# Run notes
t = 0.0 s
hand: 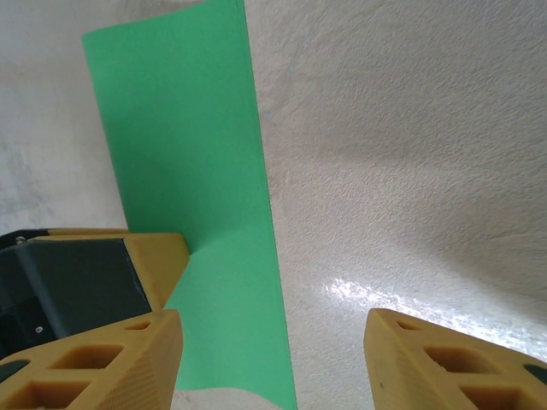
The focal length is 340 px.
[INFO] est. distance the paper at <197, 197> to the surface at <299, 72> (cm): 8.0
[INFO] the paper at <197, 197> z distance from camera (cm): 16.6
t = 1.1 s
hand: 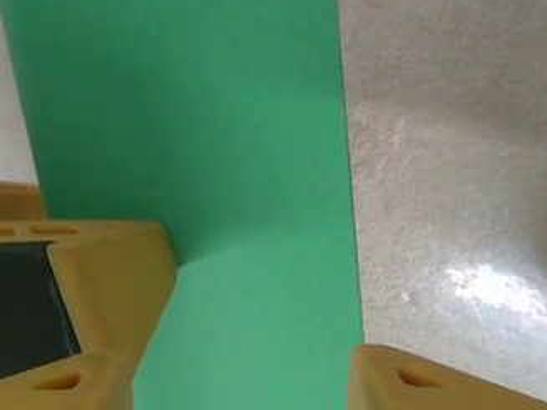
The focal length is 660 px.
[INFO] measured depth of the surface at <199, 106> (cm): 13.9
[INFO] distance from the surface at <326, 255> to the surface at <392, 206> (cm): 2.1
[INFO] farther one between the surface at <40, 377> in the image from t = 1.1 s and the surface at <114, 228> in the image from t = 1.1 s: surface at <114, 228> in the image from t = 1.1 s
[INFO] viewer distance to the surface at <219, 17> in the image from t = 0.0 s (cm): 13.6
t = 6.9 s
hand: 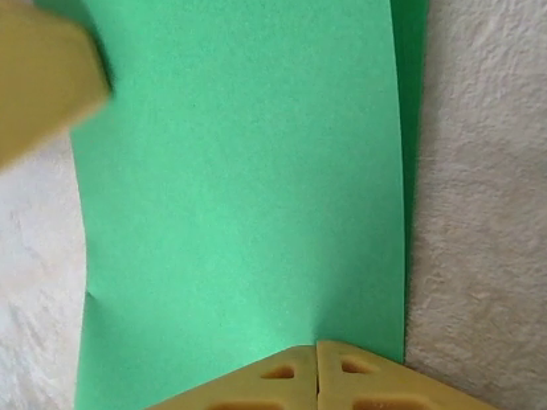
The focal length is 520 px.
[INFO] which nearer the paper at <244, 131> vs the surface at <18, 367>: paper at <244, 131>
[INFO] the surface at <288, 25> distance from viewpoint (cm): 6.8
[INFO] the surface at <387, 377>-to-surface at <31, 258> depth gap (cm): 10.9
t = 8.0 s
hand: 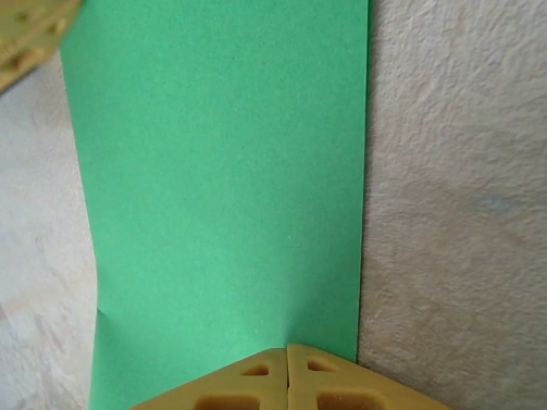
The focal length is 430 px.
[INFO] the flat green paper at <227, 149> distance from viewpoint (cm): 8.2
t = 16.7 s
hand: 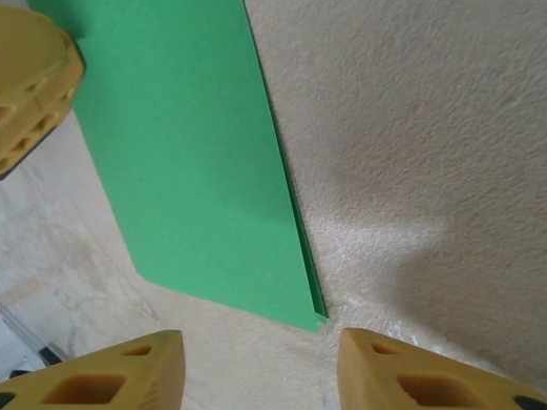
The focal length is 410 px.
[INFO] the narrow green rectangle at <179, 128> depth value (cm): 12.0
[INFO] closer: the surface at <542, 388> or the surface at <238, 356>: surface at <542, 388>
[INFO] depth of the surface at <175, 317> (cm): 18.8
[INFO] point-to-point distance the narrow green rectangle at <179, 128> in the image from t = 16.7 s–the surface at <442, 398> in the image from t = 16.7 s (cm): 9.3
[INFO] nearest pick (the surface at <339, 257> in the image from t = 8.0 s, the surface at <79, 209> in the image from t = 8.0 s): surface at <339, 257> in the image from t = 8.0 s
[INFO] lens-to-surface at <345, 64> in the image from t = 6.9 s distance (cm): 6.4
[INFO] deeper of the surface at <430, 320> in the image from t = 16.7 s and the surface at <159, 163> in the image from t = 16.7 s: surface at <159, 163> in the image from t = 16.7 s
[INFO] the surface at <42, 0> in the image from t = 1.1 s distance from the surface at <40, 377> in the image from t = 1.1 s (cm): 9.8
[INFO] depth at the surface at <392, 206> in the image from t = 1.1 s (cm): 11.6
